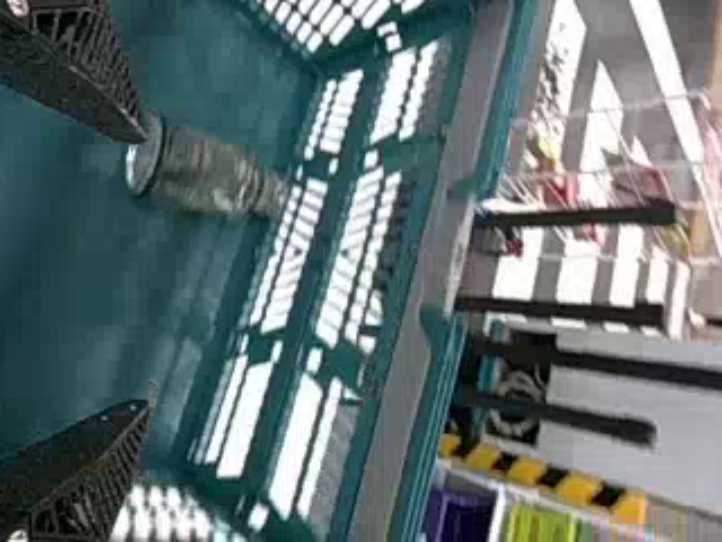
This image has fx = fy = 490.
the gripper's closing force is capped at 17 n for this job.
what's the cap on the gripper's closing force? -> 17 n
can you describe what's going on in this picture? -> the camera is looking into a teal plastic crate with slotted sides, and a clear bottle-like item is lying inside near the dark gripper fingers. outside the crate there are some black bars, a yellow and black striped strip, and purple and lime green things near the bottom. the background is bright and cluttered, with white stripes and a wire rack or basket.
Can you tell how far the bottle at pixel (208,175) is from the camera in m? -> 0.398 meters from the camera.
What's the distance to pixel (183,516) from the camera position in m? -> Approximately 0.326 meters.
Camera-to-pixel (481,138) range in m? -> About 0.337 meters from the camera.
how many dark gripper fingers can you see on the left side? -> there are two gripper fingers.
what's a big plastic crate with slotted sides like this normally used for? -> it's normally used for holding, storing or carrying things.
What's the depth to pixel (337,416) in m? -> Its depth is about 0.339 meters.
